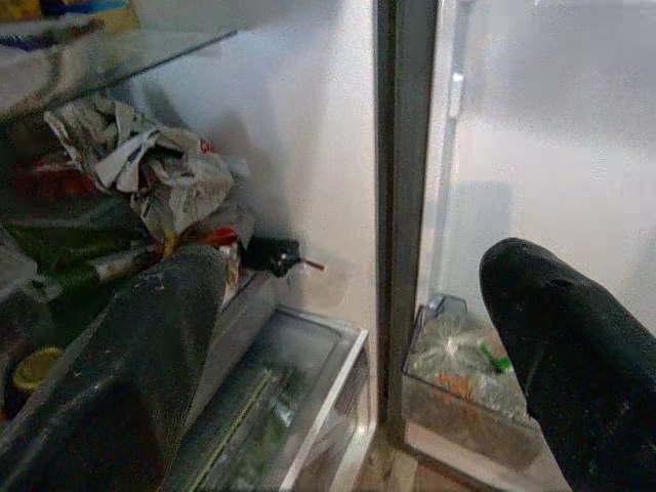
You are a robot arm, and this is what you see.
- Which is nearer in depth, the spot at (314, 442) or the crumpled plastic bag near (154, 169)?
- That's the crumpled plastic bag near (154, 169).
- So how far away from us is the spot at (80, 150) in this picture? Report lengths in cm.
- Somewhere near 40.0 cm.
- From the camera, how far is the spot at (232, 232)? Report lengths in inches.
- Its depth is about 17.8 in.
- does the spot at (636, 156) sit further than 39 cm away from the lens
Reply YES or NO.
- NO.
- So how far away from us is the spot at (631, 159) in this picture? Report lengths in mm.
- The depth is 300 mm.
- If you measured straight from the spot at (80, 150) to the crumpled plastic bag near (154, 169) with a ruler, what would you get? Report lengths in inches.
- Somewhere around 3.1 in.
